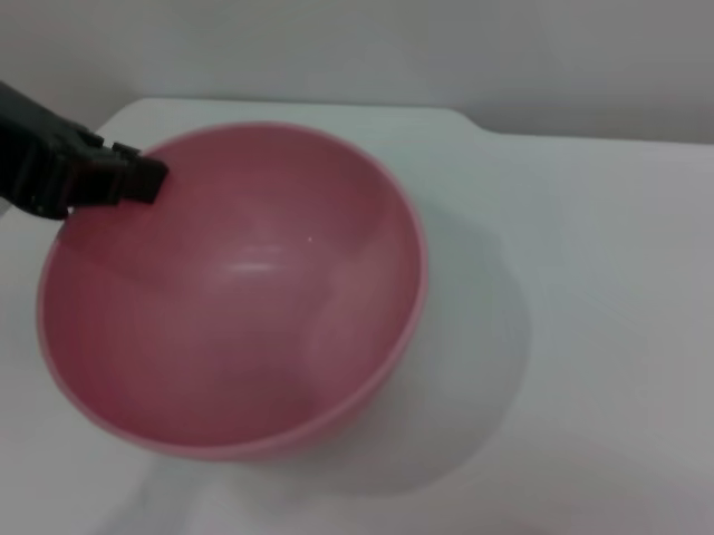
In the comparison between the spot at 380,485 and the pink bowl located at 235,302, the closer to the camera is the spot at 380,485.
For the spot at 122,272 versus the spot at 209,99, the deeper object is the spot at 209,99.
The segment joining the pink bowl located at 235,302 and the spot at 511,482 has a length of 0.18 m.
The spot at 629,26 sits 0.36 m from the camera.
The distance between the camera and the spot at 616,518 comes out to 0.25 m.
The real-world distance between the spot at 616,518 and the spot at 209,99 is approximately 0.52 m.
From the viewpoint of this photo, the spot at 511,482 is 0.27 m away.
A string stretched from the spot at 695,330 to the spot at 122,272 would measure 0.27 m.
